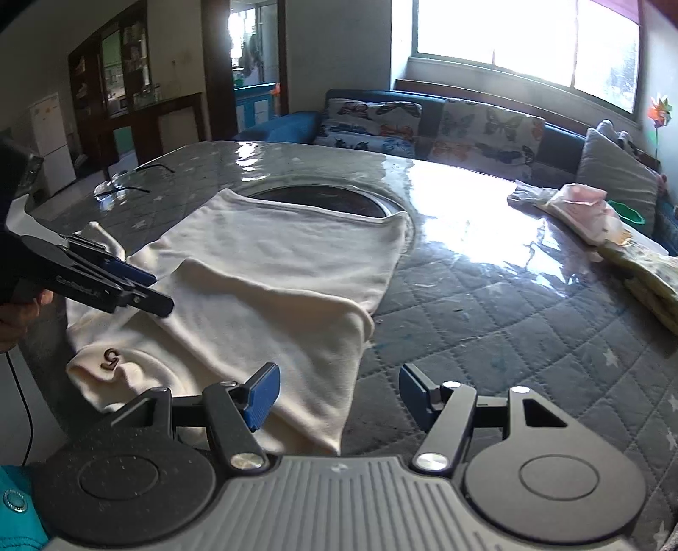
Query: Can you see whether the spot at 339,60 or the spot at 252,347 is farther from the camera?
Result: spot at 339,60
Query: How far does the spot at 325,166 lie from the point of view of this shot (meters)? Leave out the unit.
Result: 0.6
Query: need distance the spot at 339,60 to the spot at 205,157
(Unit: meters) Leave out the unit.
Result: 1.7
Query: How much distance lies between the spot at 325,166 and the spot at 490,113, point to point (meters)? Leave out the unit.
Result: 1.4
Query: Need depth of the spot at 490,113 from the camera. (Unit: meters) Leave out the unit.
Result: 1.4
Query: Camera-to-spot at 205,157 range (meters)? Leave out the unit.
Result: 0.7
